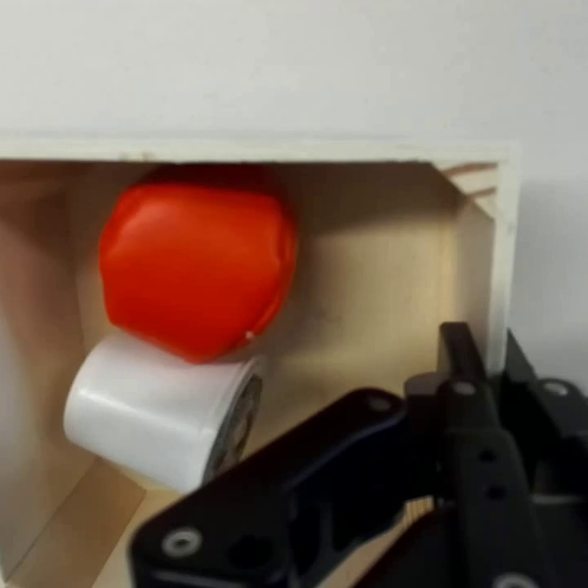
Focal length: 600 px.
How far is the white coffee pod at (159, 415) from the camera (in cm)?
15.7
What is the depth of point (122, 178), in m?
0.18
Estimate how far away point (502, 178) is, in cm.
12.0
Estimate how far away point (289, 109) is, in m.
0.24
